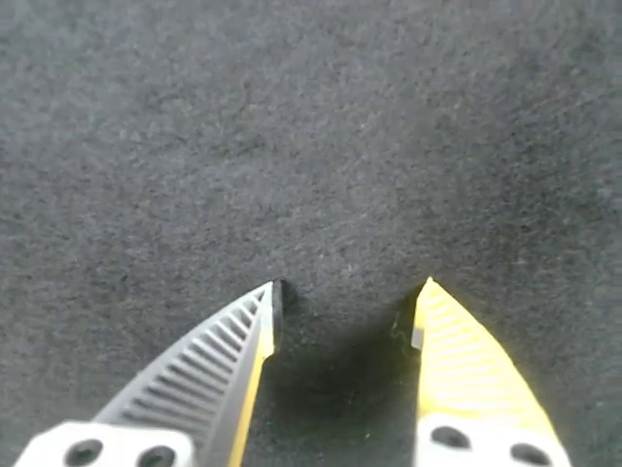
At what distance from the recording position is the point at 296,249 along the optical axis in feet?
0.369

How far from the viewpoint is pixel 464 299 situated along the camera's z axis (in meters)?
0.119

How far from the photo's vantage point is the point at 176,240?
111mm

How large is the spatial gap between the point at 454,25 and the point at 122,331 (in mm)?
111

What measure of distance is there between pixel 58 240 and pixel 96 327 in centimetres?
2.5

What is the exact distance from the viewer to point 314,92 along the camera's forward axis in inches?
3.94

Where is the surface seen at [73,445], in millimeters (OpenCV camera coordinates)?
(-36, 34, 69)

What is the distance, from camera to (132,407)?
79 millimetres

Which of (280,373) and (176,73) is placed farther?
(280,373)

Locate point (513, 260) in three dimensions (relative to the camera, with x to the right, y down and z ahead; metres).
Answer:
(0.054, 0.008, 0.114)

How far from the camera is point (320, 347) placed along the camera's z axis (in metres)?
0.123

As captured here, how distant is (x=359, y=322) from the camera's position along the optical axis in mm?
121

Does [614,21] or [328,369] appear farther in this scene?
[328,369]

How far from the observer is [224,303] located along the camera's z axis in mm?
117

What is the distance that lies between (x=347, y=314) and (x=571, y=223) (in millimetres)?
62

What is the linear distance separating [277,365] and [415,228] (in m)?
0.054

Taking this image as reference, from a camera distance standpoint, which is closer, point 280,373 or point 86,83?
point 86,83

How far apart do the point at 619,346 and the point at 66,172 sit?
15.4 centimetres

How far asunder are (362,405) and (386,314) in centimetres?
3.0

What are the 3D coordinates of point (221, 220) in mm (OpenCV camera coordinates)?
(-20, -2, 109)

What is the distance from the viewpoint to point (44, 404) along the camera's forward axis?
0.129m
